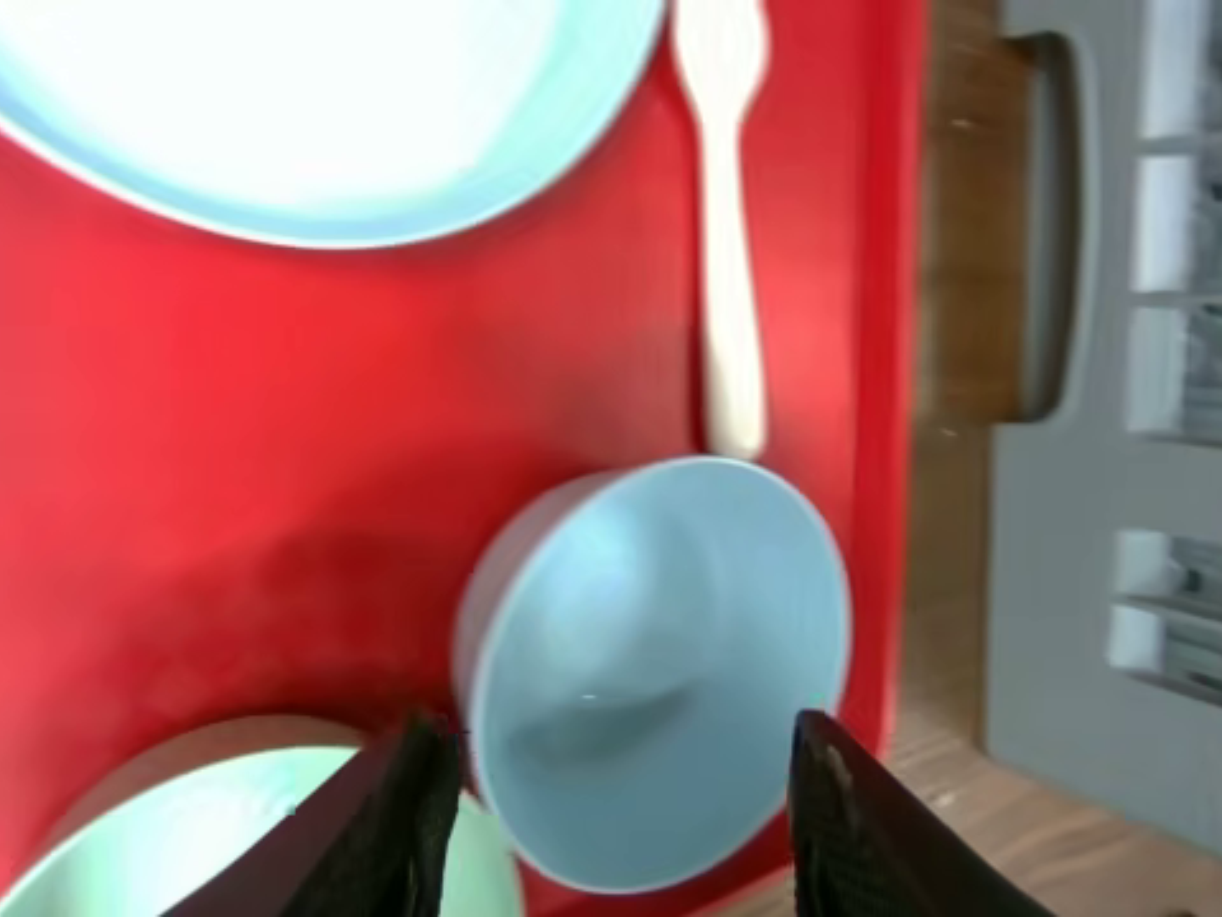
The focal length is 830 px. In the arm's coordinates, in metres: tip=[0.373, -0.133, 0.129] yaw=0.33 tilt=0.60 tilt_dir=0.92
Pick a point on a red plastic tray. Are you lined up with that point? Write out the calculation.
Red plastic tray: pixel (189, 441)
Where the gripper would land if lowered vertically: (353, 528)
Gap right in the picture ≈ -0.036 m
Gap up in the picture ≈ 0.024 m
Picture right, in the arm's axes = (cos(yaw), sin(yaw)) = (cos(0.33), sin(0.33)) = (0.946, 0.324)
Picture up, in the arm's axes = (-sin(yaw), cos(yaw)) = (-0.324, 0.946)
Move = gap right × picture right + gap up × picture up = -0.036 × (0.946, 0.324) + 0.024 × (-0.324, 0.946) = (-0.042, 0.011) m
New position = tip + move = (0.373, -0.133) + (-0.042, 0.011) = (0.331, -0.122) m
Length of the move = √((-0.042)² + 0.011²) = 0.043 m
Lined up (within 0.02 m)? 0.043 ≥ 0.02, so no
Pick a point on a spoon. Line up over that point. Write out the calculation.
Spoon: pixel (737, 47)
Where the gripper would land if lowered vertically: (353, 528)
Gap right in the picture ≈ 0.116 m
Gap up in the picture ≈ 0.137 m
Picture right, in the arm's axes = (cos(yaw), sin(yaw)) = (cos(0.33), sin(0.33)) = (0.946, 0.324)
Picture up, in the arm's axes = (-sin(yaw), cos(yaw)) = (-0.324, 0.946)
Move = gap right × picture right + gap up × picture up = 0.116 × (0.946, 0.324) + 0.137 × (-0.324, 0.946) = (0.065, 0.167) m
New position = tip + move = (0.373, -0.133) + (0.065, 0.167) = (0.438, 0.034) m
Length of the move = √(0.065² + 0.167²) = 0.179 m
Lined up before the move (within 0.02 m)? 0.179 ≥ 0.02, so no
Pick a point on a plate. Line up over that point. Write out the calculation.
Plate: pixel (301, 123)
Where the gripper would land if lowered vertically: (353, 528)
Gap right in the picture ≈ -0.010 m
Gap up in the picture ≈ 0.098 m
Picture right, in the arm's axes = (cos(yaw), sin(yaw)) = (cos(0.33), sin(0.33)) = (0.946, 0.324)
Picture up, in the arm's axes = (-sin(yaw), cos(yaw)) = (-0.324, 0.946)
Move = gap right × picture right + gap up × picture up = -0.010 × (0.946, 0.324) + 0.098 × (-0.324, 0.946) = (-0.041, 0.089) m
New position = tip + move = (0.373, -0.133) + (-0.041, 0.089) = (0.332, -0.044) m
Length of the move = √((-0.041)² + 0.089²) = 0.098 m
Lined up before the move (within 0.02 m)? 0.098 ≥ 0.02, so no
